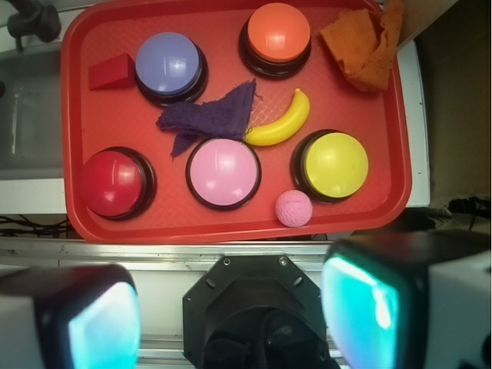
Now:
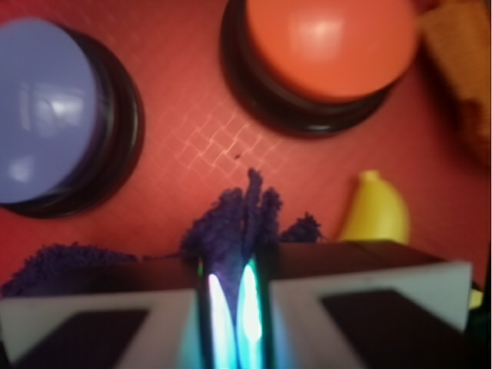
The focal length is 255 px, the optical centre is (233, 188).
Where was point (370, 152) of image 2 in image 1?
[300, 85]
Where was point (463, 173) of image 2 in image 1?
[347, 95]
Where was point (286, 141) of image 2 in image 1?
[264, 80]
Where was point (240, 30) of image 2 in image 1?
[245, 37]
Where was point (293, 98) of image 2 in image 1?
[264, 60]
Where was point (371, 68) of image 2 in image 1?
[291, 49]
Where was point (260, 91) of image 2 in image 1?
[253, 59]
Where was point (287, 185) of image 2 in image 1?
[265, 98]
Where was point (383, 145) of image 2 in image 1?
[306, 82]
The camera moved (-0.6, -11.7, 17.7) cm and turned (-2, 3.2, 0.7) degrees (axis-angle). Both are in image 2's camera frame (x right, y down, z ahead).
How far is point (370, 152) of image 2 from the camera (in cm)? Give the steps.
In image 1: (300, 85)
Lens distortion: small
Corrected for the turn = (300, 85) rotated by (2, -3.2, -0.7) degrees = (285, 75)
Parallax in x = 285 - 370 = -85 px
Pixels from centre = 285 - 233 = 52 px
Depth = (focal length * move right - pixels from centre * move ahead) / parallax = (255 * (-0.6) - 52 * 17.7) / (-85) = (-153 - 920.4) / (-85) = -1073.4 / (-85) = 12.6 cm
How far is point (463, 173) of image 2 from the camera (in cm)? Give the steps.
In image 1: (347, 95)
Lens distortion: too large to triangulate
Estimated depth: about 13.0 cm
